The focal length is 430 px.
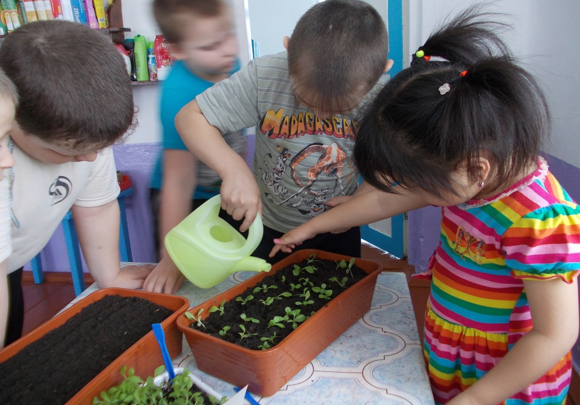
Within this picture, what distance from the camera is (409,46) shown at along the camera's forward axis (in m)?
2.29

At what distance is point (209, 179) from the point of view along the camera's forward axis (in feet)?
4.23

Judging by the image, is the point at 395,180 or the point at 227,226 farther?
the point at 227,226

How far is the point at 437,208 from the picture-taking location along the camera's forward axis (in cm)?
237

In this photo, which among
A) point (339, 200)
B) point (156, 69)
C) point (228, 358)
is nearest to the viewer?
point (228, 358)

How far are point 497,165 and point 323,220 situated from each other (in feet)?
1.53

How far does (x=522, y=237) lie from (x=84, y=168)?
956 mm

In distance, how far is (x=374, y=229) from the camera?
312cm

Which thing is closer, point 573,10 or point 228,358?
point 228,358

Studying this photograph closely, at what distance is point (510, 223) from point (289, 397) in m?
0.46

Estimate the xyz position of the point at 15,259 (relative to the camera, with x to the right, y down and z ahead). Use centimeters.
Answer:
(-66, 14, 102)

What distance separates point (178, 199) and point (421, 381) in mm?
810

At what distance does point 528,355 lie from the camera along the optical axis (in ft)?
2.17

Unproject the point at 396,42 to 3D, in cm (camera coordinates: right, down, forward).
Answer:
(59, -90, 238)

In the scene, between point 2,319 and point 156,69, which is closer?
point 2,319

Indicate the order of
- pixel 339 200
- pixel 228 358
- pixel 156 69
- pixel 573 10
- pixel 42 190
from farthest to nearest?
pixel 156 69
pixel 573 10
pixel 339 200
pixel 42 190
pixel 228 358

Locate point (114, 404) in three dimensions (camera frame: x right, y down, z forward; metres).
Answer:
(-0.26, 0.30, 0.62)

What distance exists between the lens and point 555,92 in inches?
62.7

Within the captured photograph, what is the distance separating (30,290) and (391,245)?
2.53m

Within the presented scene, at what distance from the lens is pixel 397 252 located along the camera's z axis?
2906 millimetres

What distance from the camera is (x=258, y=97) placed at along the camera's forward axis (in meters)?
1.04

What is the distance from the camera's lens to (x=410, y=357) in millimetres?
772

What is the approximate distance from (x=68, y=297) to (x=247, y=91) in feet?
7.97
